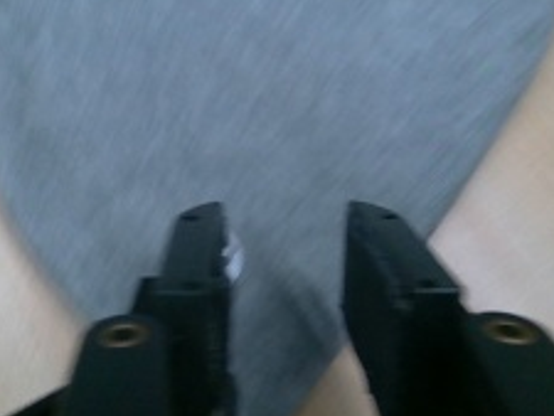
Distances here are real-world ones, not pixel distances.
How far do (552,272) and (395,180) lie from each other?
0.044 metres

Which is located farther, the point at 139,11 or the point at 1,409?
the point at 139,11

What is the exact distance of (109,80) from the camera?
0.147 metres

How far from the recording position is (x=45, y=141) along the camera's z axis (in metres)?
0.139

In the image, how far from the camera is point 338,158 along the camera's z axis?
0.143 metres

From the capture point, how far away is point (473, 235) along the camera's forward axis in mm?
138

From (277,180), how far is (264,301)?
3.9 centimetres

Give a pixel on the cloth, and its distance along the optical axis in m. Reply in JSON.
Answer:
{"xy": [237, 62], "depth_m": 0.151}

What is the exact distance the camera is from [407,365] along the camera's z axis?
0.073m

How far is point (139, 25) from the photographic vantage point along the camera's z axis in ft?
0.504

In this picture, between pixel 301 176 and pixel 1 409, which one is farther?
pixel 301 176

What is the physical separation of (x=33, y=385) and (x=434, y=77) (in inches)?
5.18

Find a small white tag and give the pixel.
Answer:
[232,257]

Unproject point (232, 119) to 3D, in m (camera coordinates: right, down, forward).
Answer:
(-0.012, -0.024, 0.145)

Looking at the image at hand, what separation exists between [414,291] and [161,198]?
0.082 metres

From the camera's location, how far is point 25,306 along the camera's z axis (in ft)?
0.412

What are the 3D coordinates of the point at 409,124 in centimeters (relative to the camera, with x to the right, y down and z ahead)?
(3.6, -2.3, 14.8)

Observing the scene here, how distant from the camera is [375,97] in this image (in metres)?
0.150
